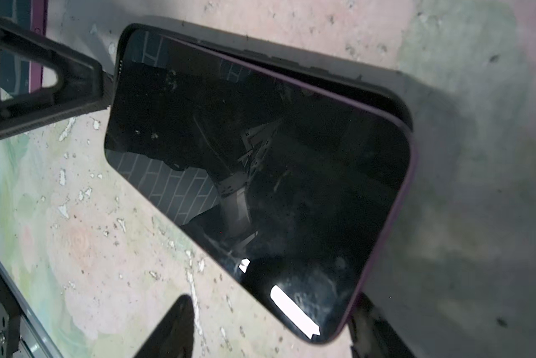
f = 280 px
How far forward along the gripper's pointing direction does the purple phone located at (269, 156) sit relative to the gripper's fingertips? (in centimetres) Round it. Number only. 3
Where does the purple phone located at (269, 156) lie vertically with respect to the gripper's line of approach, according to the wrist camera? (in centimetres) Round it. 4 up
